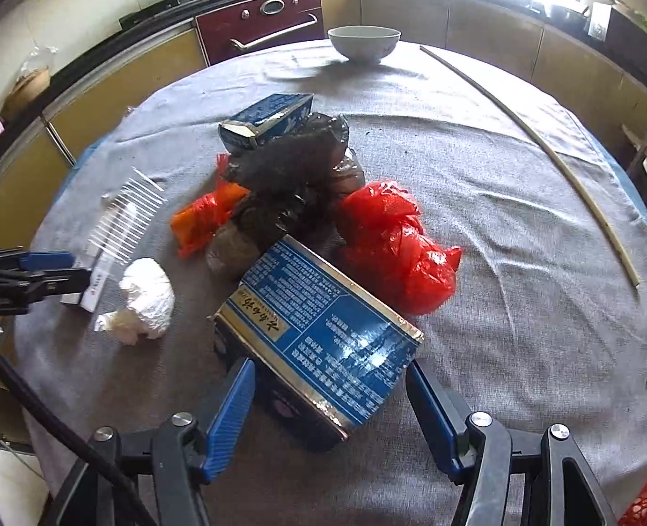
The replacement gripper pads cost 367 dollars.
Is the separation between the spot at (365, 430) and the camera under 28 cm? Yes
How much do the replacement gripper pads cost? The replacement gripper pads cost 367 dollars.
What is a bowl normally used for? A bowl is normally used for holding food or liquids.
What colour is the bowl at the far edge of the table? White
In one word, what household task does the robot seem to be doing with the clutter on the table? Tidying
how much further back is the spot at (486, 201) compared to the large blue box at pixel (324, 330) 8.2 cm
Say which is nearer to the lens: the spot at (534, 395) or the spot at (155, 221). The spot at (534, 395)
